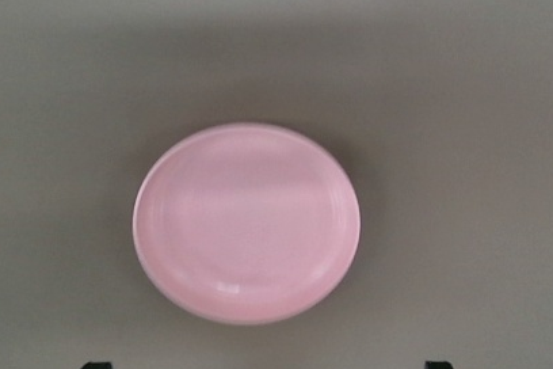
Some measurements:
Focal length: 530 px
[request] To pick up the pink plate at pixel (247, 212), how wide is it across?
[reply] My estimate is 19.8cm.
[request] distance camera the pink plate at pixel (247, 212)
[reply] Maybe 47.9cm.
